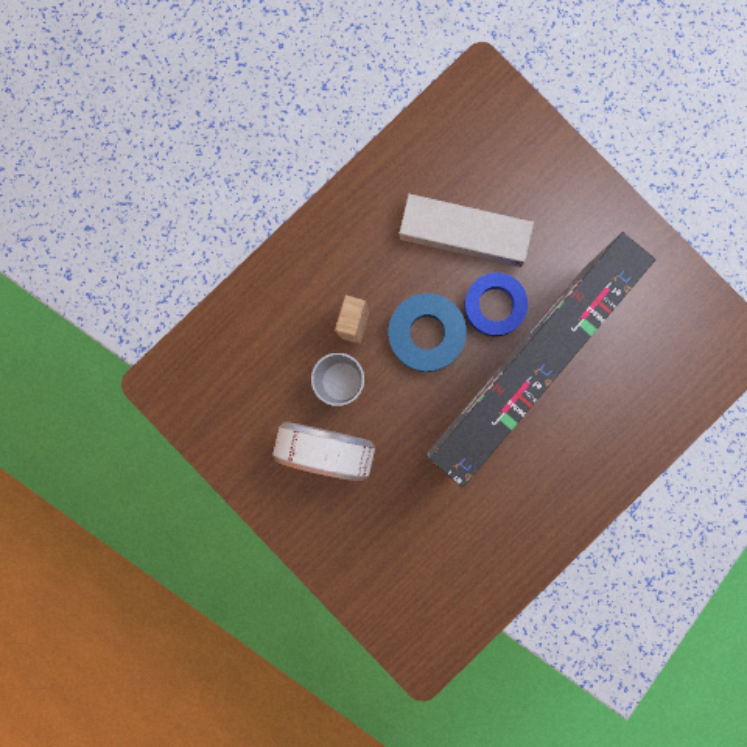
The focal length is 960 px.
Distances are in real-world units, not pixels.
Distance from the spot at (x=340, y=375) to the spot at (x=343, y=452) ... 0.103 m
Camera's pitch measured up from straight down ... 4 deg
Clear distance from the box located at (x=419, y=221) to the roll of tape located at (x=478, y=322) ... 0.012 m
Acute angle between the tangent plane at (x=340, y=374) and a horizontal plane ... 1 deg
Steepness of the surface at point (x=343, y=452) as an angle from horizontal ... 27 deg
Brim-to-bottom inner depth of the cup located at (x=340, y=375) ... 0.046 m
